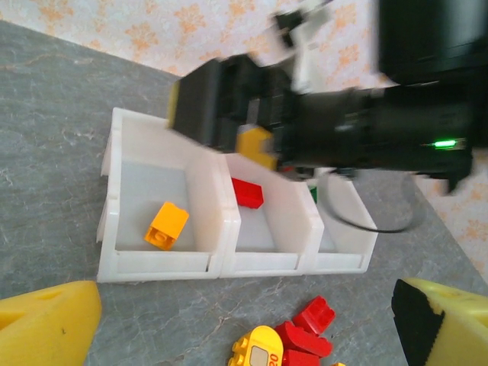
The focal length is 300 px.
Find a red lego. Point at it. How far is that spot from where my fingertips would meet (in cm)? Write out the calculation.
Where the fingertips would meet: pixel (244, 294), depth ≈ 9.4 cm
Red lego: pixel (317, 316), depth ≈ 36.3 cm
Ahead = object depth - fingertip depth = 36.3 - 9.4 = 26.9 cm
Right of the fingertips ≈ 9.3 cm
Down from the fingertips ≈ 12.6 cm
Straight-line distance = sqrt(ahead^2 + right^2 + down^2) = sqrt(26.9^2 + 9.3^2 + 12.6^2) = 31.1 cm
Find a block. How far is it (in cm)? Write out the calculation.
Pixel: (166, 226)
Edge pixels: (155, 245), (177, 207)
Span in the image = sqrt((177 - 155)^2 + (245 - 207)^2) = 44 px
Physical span ≈ 4.8 cm
Depth = focal length * physical span / span in the image = 300 * 4.8 / 44 = 32.7 cm
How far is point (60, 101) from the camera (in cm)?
40.6
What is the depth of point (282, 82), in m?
0.202
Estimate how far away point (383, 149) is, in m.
0.187
